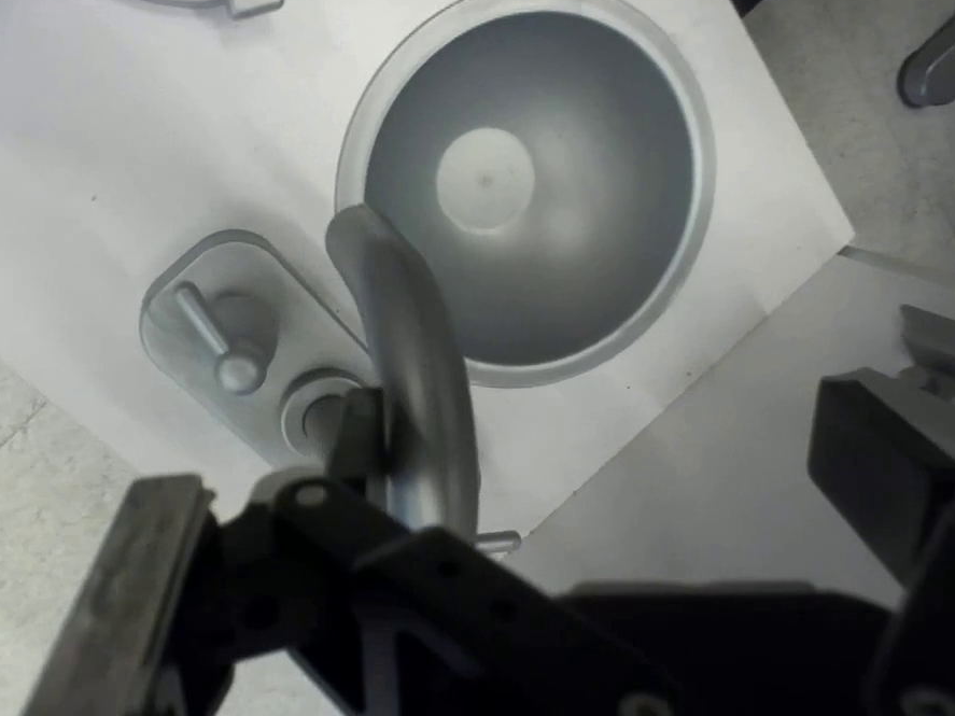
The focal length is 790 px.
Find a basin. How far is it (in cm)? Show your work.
Pixel: (530, 149)
Edge pixels: (427, 22), (655, 320)
Apparent size = sqrt((655 - 427)^2 + (320 - 22)^2) = 375 px
Real size ≈ 15.5 cm
Distance from the camera = focal length * real size / apparent size = 790 * 15.5 / 375 = 32.7 cm
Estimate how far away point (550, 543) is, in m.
0.350
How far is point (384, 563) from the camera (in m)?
0.092
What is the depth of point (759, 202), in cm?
35.4
